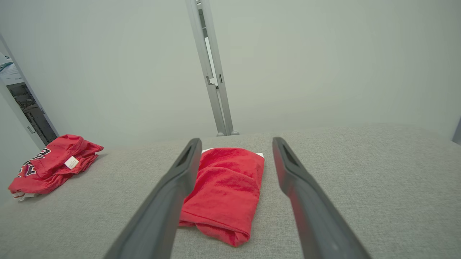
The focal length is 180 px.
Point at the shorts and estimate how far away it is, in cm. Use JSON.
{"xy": [227, 187], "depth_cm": 25.3}
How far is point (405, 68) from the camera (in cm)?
61.4
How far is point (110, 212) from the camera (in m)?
0.305
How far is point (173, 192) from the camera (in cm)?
7.4
